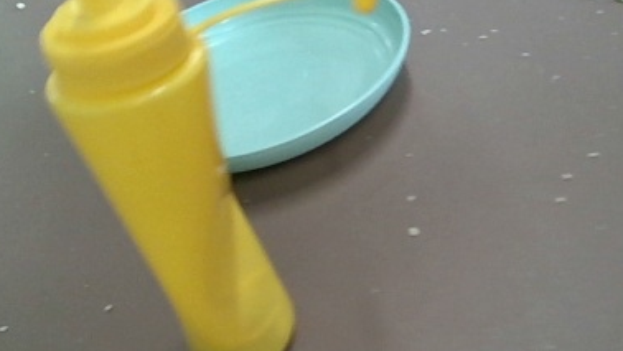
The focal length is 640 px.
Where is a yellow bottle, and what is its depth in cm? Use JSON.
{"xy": [129, 88], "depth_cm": 16.8}
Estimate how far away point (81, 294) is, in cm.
31.4
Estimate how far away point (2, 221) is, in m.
0.37
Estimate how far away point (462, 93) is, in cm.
36.4
